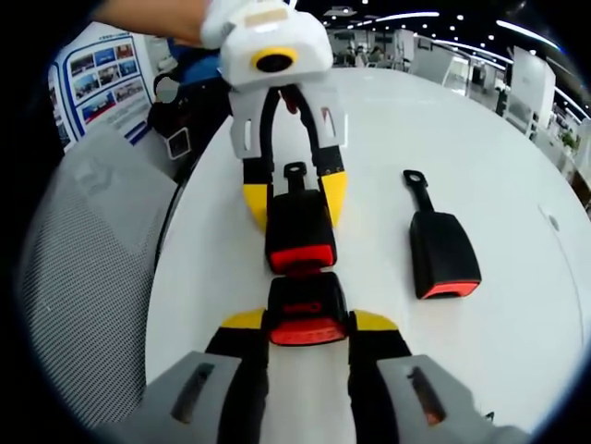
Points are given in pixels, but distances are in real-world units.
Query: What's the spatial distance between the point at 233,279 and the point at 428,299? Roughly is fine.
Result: about 16 cm
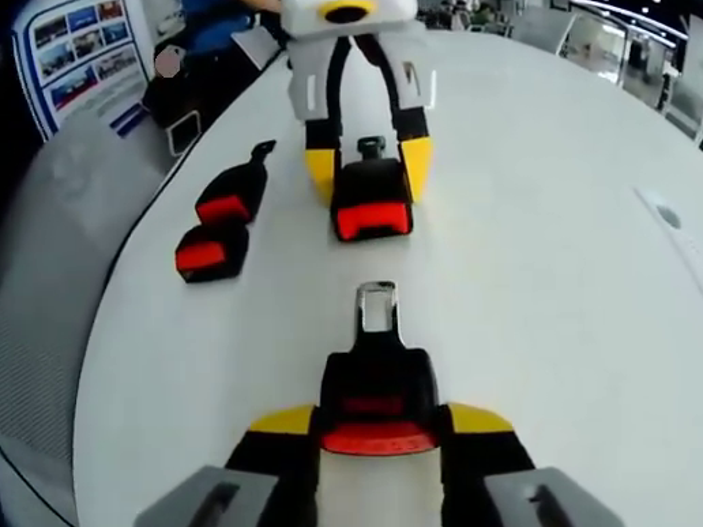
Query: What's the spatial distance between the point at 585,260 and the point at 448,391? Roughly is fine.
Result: about 14 cm
